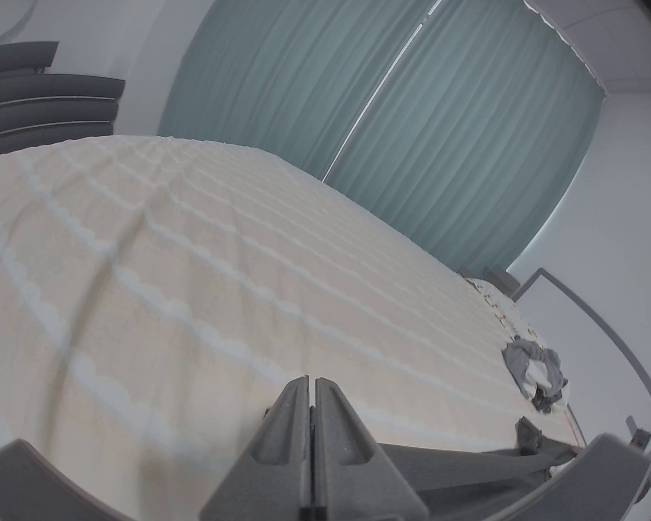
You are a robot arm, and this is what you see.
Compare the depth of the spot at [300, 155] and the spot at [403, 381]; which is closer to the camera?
spot at [403, 381]
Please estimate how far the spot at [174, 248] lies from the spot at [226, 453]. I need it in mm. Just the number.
190
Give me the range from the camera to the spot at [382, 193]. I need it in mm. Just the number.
1486
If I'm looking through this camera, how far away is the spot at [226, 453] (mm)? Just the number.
85
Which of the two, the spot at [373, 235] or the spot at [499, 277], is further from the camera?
spot at [499, 277]
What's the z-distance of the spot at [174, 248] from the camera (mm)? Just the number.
188
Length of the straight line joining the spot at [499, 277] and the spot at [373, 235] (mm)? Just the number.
1469
